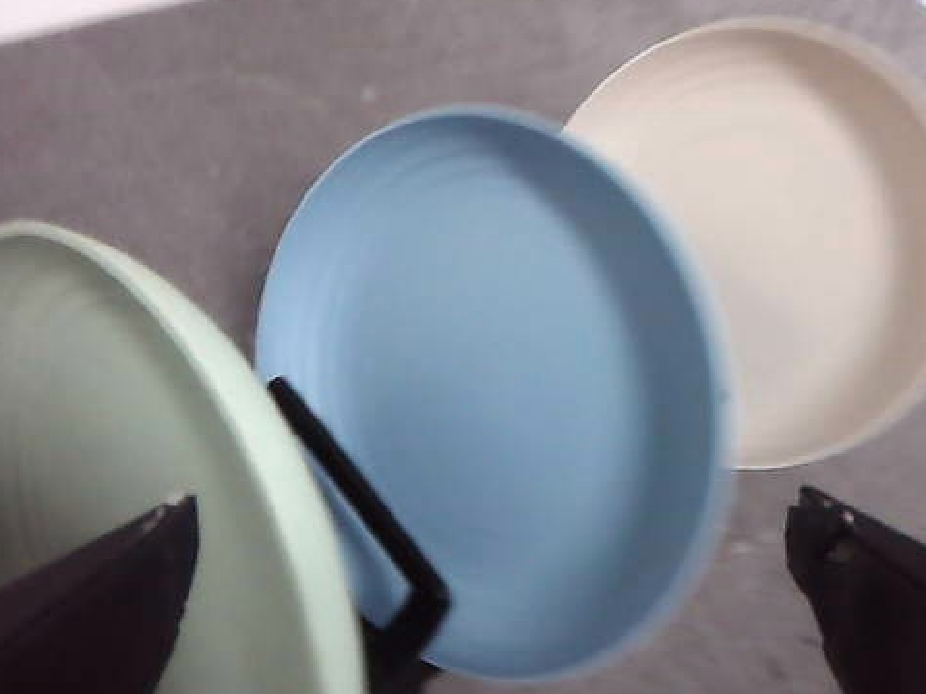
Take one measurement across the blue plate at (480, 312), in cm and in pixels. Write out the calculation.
Actual size ≈ 20.3 cm
Edges: (369, 137), (653, 623)
Size in the image = √((653 - 369)² + (623 - 137)²) = 563 px
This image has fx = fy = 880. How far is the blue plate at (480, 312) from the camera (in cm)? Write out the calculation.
Distance from the camera = focal length × actual size / size in the image = 880 × 20.3 / 563 = 31.7 cm
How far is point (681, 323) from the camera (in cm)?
28.1
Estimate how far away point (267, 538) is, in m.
0.153
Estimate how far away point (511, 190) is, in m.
0.329
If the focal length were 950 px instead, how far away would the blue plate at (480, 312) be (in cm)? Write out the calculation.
Distance from the camera = focal length × actual size / size in the image = 950 × 20.3 / 563 = 34.3 cm
